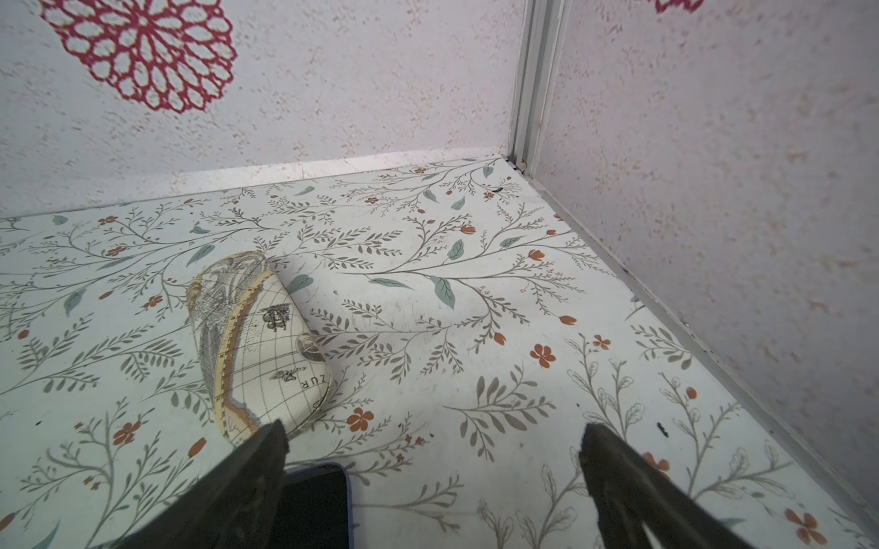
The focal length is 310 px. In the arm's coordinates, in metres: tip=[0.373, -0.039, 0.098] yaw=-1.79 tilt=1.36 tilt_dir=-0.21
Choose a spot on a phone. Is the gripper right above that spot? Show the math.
Phone: at (312, 517)
Spot straight below the gripper: (443, 529)
Offset right in the image: about -0.065 m
Offset up in the image: about 0.004 m
Image right, in the arm's axes = (cos(yaw), sin(yaw)) = (cos(-1.79), sin(-1.79)) = (-0.217, -0.976)
Image up, in the arm's axes = (-sin(yaw), cos(yaw)) = (0.976, -0.217)
Move = offset right * image right + offset up * image up = -0.065 * (-0.217, -0.976) + 0.004 * (0.976, -0.217) = (0.018, 0.063) m
Target = tip + move = (0.373, -0.039) + (0.018, 0.063) = (0.391, 0.024) m
Distance to move = sqrt(0.018^2 + 0.063^2) = 0.066 m
Lined up (within 0.02 m)? 0.066 >= 0.02, so no
